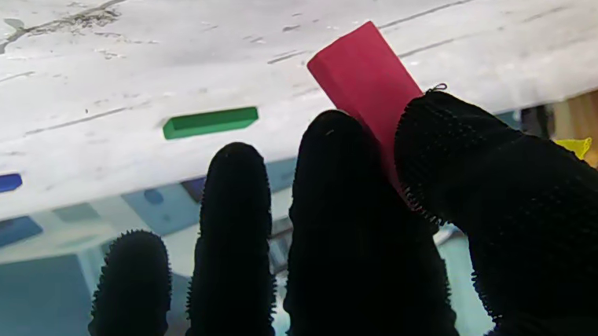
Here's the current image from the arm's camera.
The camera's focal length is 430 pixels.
[INFO] measured depth of the spot at pixel (376, 165): 102 millimeters
[INFO] the spot at pixel (240, 260) depth estimate: 117 millimeters
[INFO] greater camera distance (the spot at pixel (322, 182), the spot at pixel (113, 127)): the spot at pixel (113, 127)
